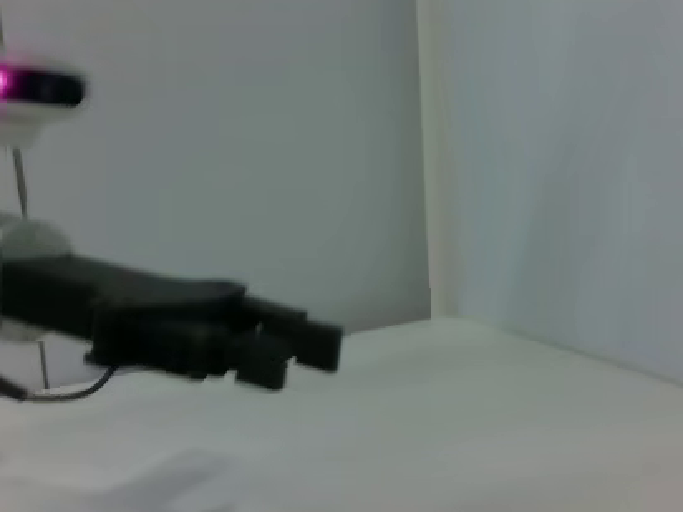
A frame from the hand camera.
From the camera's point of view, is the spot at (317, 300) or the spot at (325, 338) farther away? The spot at (317, 300)
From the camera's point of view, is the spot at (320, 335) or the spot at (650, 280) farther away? The spot at (650, 280)
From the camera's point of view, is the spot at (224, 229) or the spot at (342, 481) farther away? The spot at (224, 229)
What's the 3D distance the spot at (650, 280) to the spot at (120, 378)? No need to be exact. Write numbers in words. Forty-one centimetres
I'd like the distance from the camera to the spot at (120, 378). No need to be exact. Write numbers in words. Seventy-nine centimetres
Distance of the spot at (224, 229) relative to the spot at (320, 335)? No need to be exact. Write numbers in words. Forty-three centimetres
